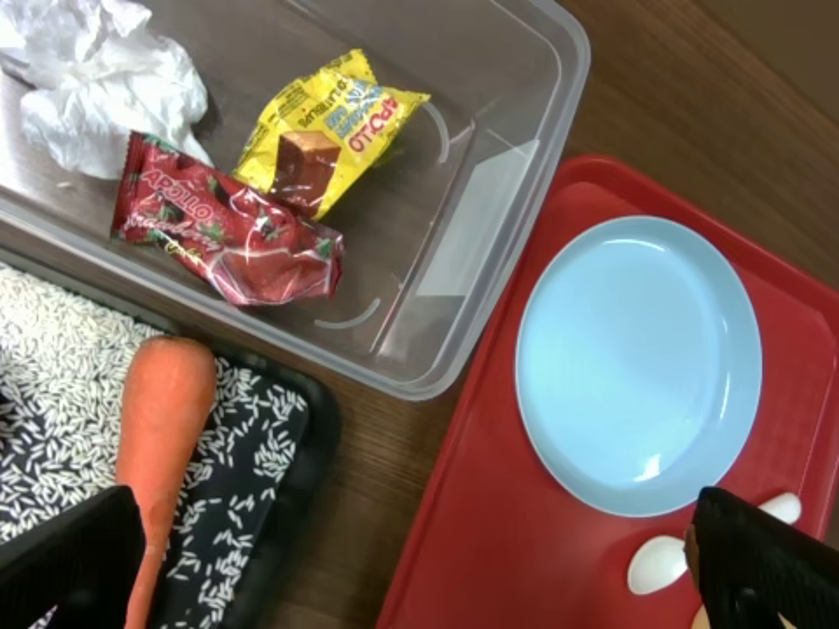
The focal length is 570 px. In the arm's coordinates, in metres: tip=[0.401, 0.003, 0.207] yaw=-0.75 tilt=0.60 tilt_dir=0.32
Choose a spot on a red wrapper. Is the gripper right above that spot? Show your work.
Red wrapper: pixel (266, 254)
Spot straight below the gripper: (290, 401)
Gap right in the image: about -0.016 m
Gap up in the image: about 0.071 m
Image right, in the arm's axes = (cos(yaw), sin(yaw)) = (cos(-0.75), sin(-0.75)) = (0.732, -0.682)
Image up, in the arm's axes = (-sin(yaw), cos(yaw)) = (0.682, 0.732)
Move = gap right * image right + gap up * image up = -0.016 * (0.732, -0.682) + 0.071 * (0.682, 0.732) = (0.037, 0.063) m
Target = tip + move = (0.401, 0.003) + (0.037, 0.063) = (0.438, 0.066) m
Length of the move = sqrt(0.037^2 + 0.063^2) = 0.073 m
Lined up (within 0.02 m)? 0.073 >= 0.02, so no
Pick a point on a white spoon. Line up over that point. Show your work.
White spoon: pixel (658, 566)
Spot straight below the gripper: (290, 401)
Gap right in the image: about 0.230 m
Gap up in the image: about -0.107 m
Image right, in the arm's axes = (cos(yaw), sin(yaw)) = (cos(-0.75), sin(-0.75)) = (0.732, -0.682)
Image up, in the arm's axes = (-sin(yaw), cos(yaw)) = (0.682, 0.732)
Move = gap right * image right + gap up * image up = 0.230 * (0.732, -0.682) + (-0.107) * (0.682, 0.732) = (0.095, -0.235) m
Target = tip + move = (0.401, 0.003) + (0.095, -0.235) = (0.496, -0.232) m
Length of the move = sqrt(0.095^2 + (-0.235)^2) = 0.253 m
Lined up already (within 0.02 m)? 0.253 >= 0.02, so no
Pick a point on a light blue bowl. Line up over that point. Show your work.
Light blue bowl: pixel (638, 343)
Spot straight below the gripper: (290, 401)
Gap right in the image: about 0.223 m
Gap up in the image: about 0.035 m
Image right, in the arm's axes = (cos(yaw), sin(yaw)) = (cos(-0.75), sin(-0.75)) = (0.732, -0.682)
Image up, in the arm's axes = (-sin(yaw), cos(yaw)) = (0.682, 0.732)
Move = gap right * image right + gap up * image up = 0.223 * (0.732, -0.682) + 0.035 * (0.682, 0.732) = (0.187, -0.126) m
Target = tip + move = (0.401, 0.003) + (0.187, -0.126) = (0.588, -0.123) m
Length of the move = sqrt(0.187^2 + (-0.126)^2) = 0.225 m
Lined up already (within 0.02 m)? 0.225 >= 0.02, so no
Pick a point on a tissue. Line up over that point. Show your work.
Tissue: pixel (114, 77)
Spot straight below the gripper: (290, 401)
Gap right in the image: about -0.083 m
Gap up in the image: about 0.145 m
Image right, in the arm's axes = (cos(yaw), sin(yaw)) = (cos(-0.75), sin(-0.75)) = (0.732, -0.682)
Image up, in the arm's axes = (-sin(yaw), cos(yaw)) = (0.682, 0.732)
Move = gap right * image right + gap up * image up = -0.083 * (0.732, -0.682) + 0.145 * (0.682, 0.732) = (0.038, 0.163) m
Target = tip + move = (0.401, 0.003) + (0.038, 0.163) = (0.439, 0.166) m
Length of the move = sqrt(0.038^2 + 0.163^2) = 0.167 m
Lined up already (within 0.02 m)? 0.167 >= 0.02, so no
